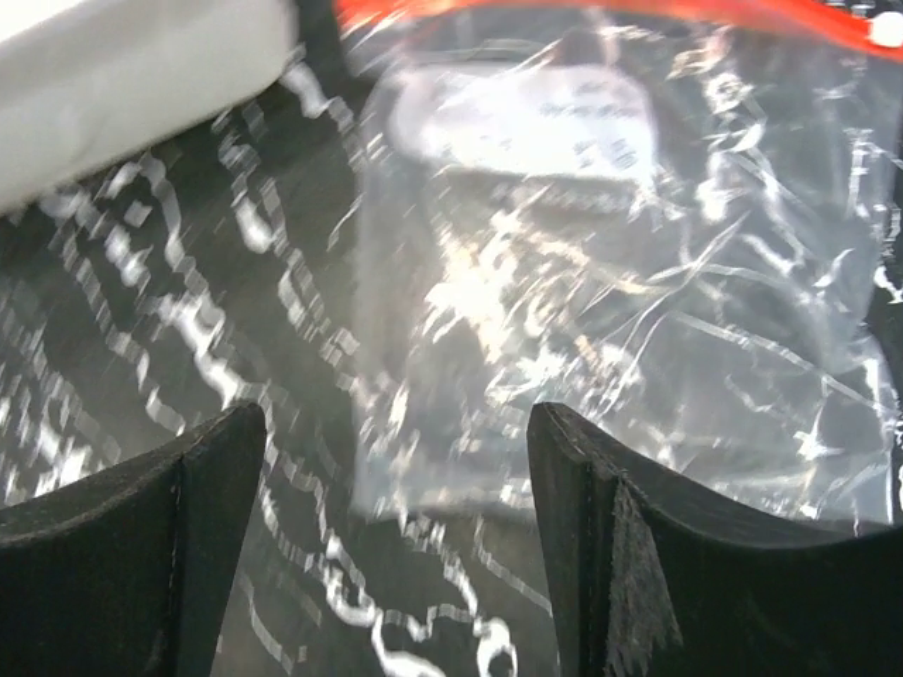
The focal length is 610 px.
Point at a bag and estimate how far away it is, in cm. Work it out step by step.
Location: (628, 168)
Endpoints: (356, 256), (878, 261)
Size in pixels = √((878 - 356)² + (261 - 256)²) = 522 px
Actual size ≈ 24.9 cm
Distance = focal length · actual size / size in pixels = 610 · 24.9 / 522 = 29.1 cm
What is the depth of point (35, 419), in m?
0.324
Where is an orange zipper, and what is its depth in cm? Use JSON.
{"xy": [833, 27], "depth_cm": 28.3}
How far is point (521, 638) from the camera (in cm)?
30.0
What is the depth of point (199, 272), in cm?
31.5
